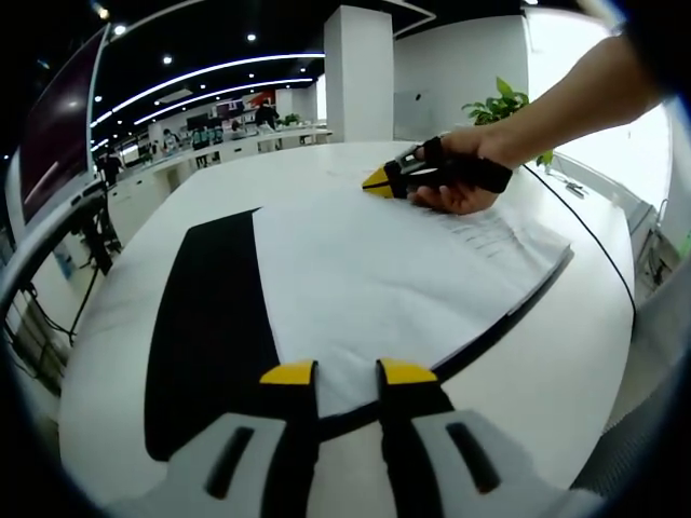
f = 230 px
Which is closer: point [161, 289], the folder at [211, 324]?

Of point [161, 289] and the folder at [211, 324], the shallower in depth is the folder at [211, 324].

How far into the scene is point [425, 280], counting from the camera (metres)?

From the lens, point [425, 280] is about 0.174 meters away.

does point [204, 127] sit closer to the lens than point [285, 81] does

Yep

